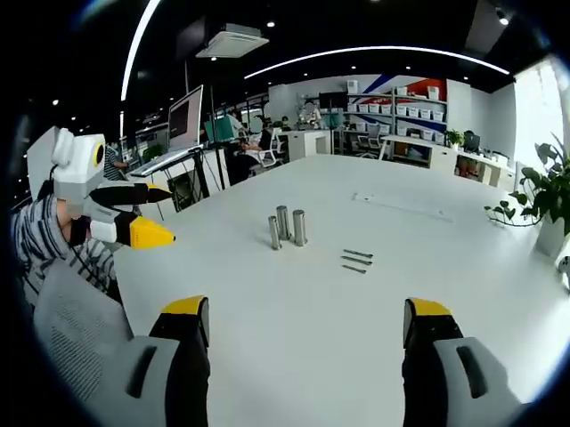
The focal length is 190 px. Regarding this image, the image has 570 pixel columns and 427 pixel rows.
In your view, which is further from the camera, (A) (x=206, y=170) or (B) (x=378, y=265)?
(A) (x=206, y=170)

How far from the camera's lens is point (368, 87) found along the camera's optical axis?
4.247 metres

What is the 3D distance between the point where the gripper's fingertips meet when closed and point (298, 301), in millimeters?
118

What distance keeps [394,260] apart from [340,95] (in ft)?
13.116

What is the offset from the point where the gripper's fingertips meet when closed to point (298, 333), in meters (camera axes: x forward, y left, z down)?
(0.065, 0.001, 0.072)

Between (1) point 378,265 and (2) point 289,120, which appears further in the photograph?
(2) point 289,120

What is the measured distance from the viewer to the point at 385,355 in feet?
0.485

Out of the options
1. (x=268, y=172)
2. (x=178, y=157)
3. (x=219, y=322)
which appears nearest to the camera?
(x=219, y=322)

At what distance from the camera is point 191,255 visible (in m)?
0.325

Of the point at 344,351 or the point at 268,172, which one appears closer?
the point at 344,351

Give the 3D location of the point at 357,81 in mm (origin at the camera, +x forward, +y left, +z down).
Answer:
(4238, -1780, -3977)

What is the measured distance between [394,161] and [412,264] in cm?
483.4

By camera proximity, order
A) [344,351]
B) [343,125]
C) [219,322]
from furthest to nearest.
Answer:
1. [343,125]
2. [219,322]
3. [344,351]

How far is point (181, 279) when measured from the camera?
267 mm

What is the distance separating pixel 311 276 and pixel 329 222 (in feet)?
0.527

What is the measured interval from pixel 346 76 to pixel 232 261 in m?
6.136

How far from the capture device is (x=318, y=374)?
0.141m

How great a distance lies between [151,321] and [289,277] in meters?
0.231

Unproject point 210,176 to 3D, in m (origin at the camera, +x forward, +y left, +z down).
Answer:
(2.016, 1.004, -0.482)

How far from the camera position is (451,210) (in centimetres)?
41.4

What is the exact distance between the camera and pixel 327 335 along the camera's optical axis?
0.184 meters

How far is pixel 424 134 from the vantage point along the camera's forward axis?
11.878ft

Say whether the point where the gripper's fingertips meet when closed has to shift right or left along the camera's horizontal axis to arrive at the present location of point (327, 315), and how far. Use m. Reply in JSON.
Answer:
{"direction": "right", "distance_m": 0.034}

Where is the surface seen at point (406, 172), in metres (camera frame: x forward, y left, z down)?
(0.760, -0.515, -0.213)

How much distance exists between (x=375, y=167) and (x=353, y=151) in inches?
175.37

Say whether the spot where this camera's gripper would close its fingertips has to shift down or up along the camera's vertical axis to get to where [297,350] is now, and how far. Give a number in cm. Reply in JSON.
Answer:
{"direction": "down", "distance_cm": 8.3}

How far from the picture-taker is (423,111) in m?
3.363
